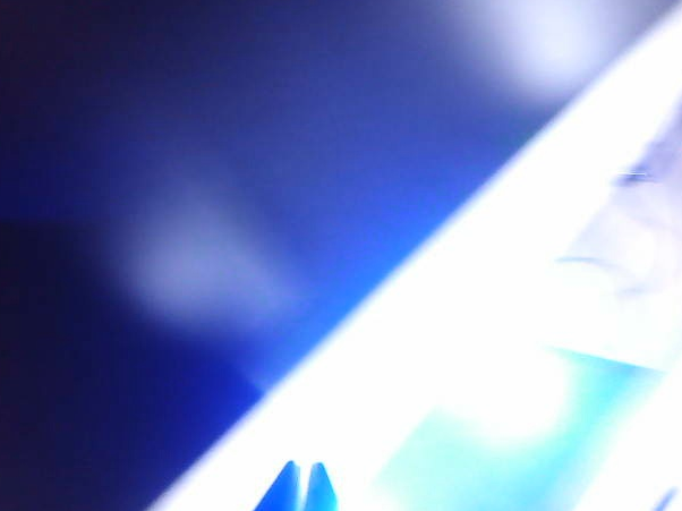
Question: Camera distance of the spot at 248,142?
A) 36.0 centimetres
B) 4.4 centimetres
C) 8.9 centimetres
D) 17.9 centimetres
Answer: C

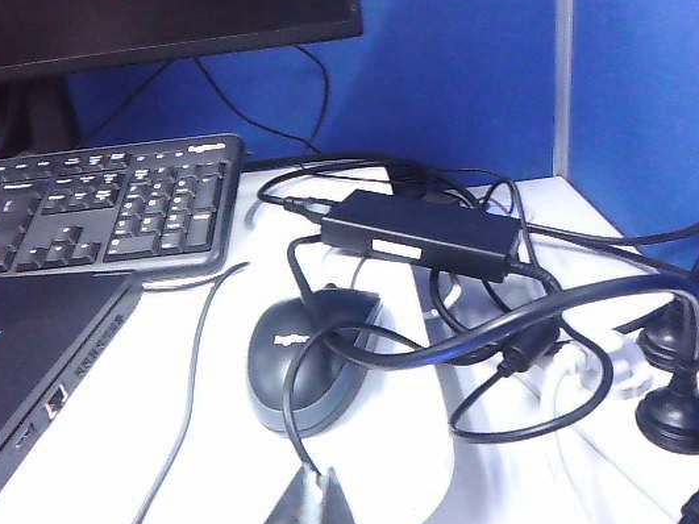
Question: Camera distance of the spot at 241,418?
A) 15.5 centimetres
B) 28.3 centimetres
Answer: B

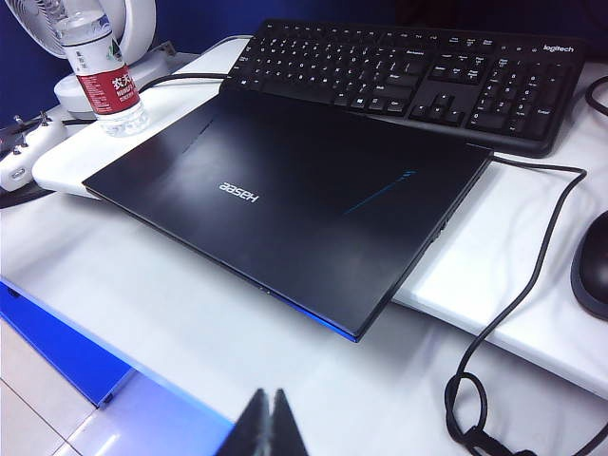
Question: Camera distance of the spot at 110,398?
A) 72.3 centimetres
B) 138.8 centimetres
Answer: B

